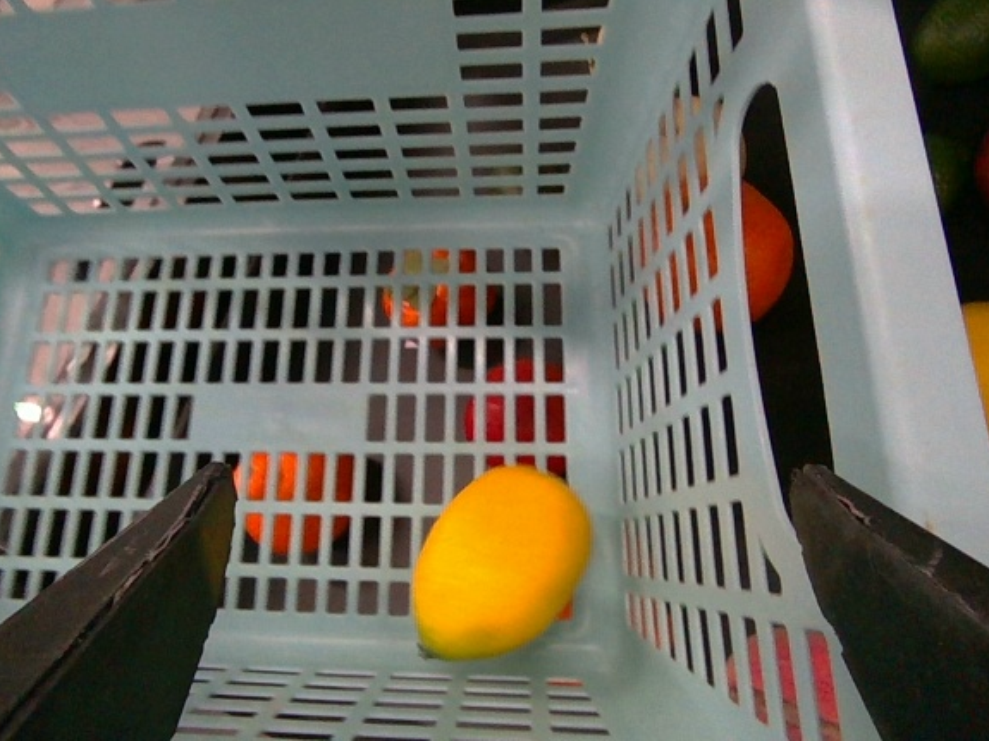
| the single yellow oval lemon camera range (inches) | 10.4 |
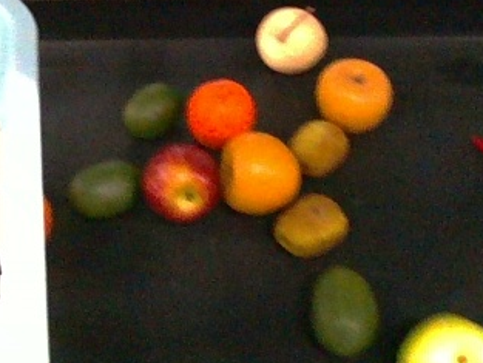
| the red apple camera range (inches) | 25.7 |
